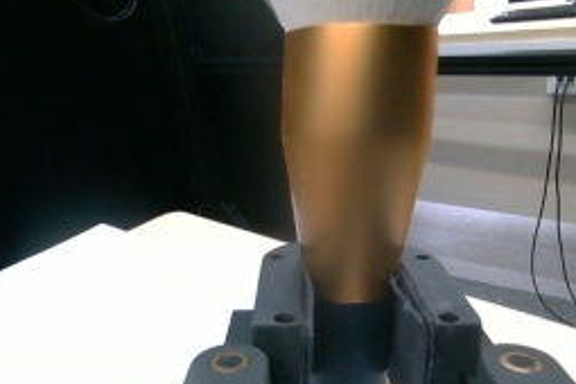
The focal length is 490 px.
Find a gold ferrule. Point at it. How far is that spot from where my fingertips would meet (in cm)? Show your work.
Where the fingertips would meet: pixel (340, 282), depth ≈ 11.2 cm
Gold ferrule: pixel (360, 66), depth ≈ 7.4 cm
Ahead = object depth - fingertip depth = 7.4 - 11.2 = -3.8 cm
Right of the fingertips ≈ 0.0 cm
Down from the fingertips ≈ -3.5 cm
Straight-line distance = √(ahead² + right² + down²) = √((-3.8)² + 0.0² + (-3.5)²) = 5.2 cm
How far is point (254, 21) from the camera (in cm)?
119.8
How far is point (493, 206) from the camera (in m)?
1.403
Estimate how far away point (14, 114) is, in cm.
110.0
